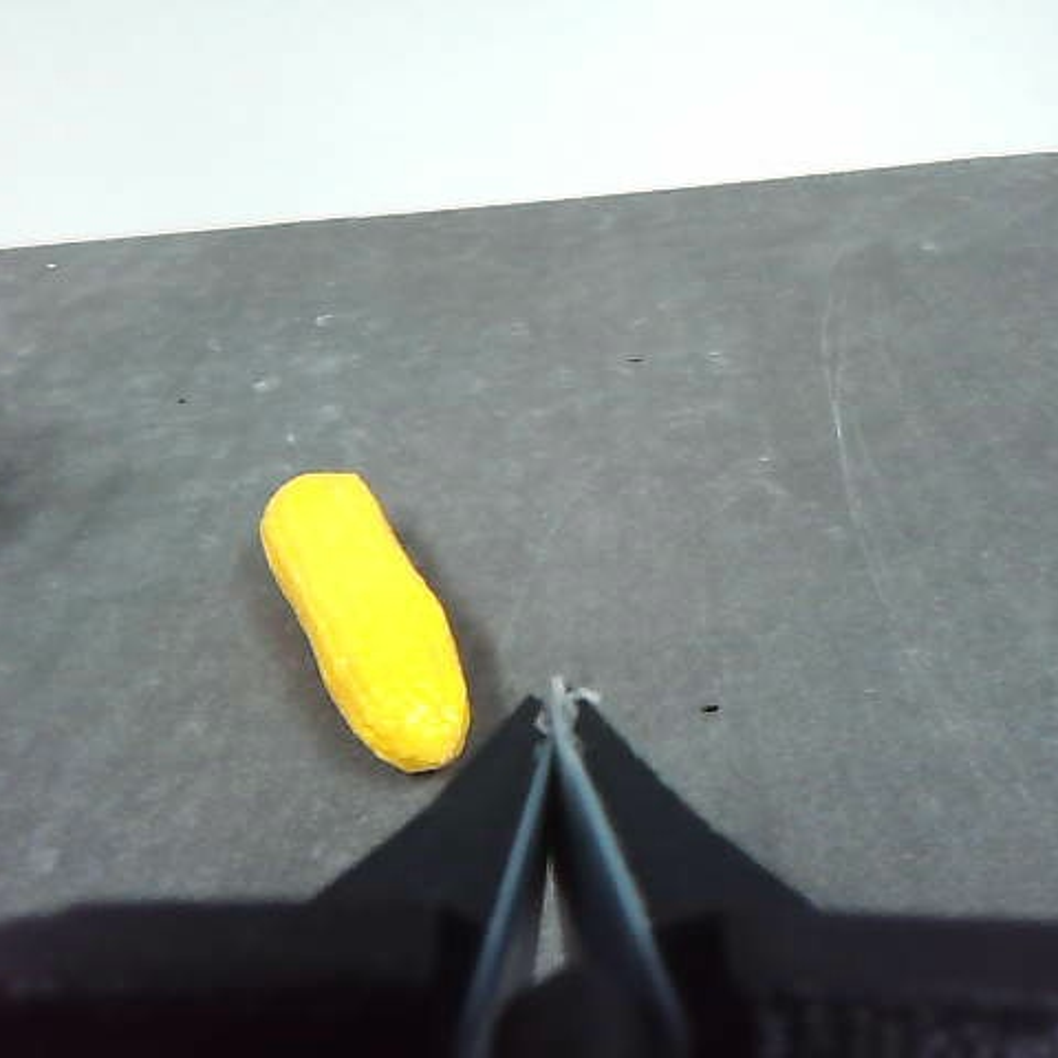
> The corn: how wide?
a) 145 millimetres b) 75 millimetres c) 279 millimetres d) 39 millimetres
d)
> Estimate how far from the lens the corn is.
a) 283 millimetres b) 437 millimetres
a)
